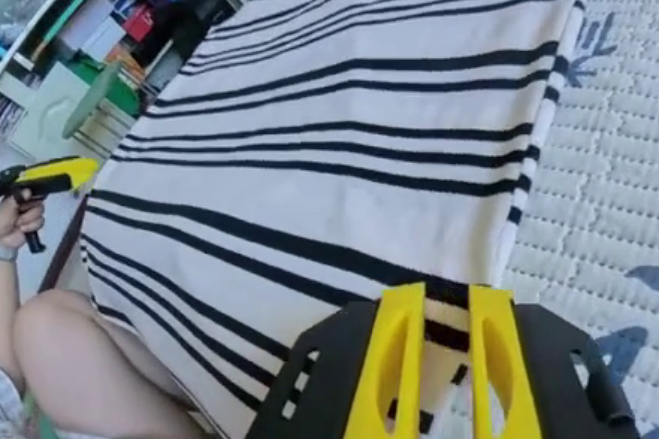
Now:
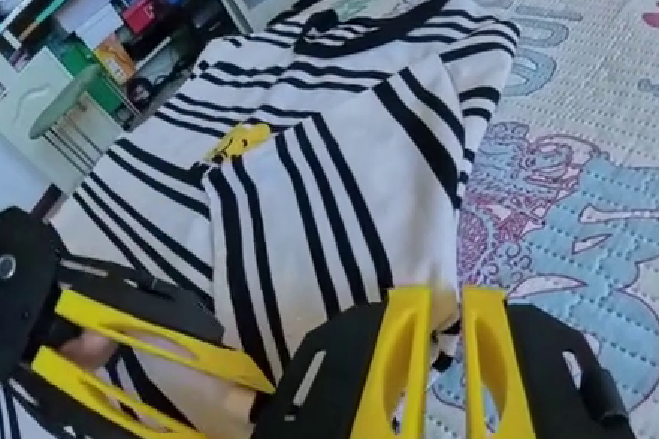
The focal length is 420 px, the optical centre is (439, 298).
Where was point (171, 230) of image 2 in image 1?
[321, 16]
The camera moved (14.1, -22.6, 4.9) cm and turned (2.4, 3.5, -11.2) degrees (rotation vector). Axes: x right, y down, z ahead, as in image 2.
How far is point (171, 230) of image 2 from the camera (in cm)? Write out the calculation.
In image 1: (321, 16)
Lens distortion: too large to triangulate
Depth ≈ 30.8 cm
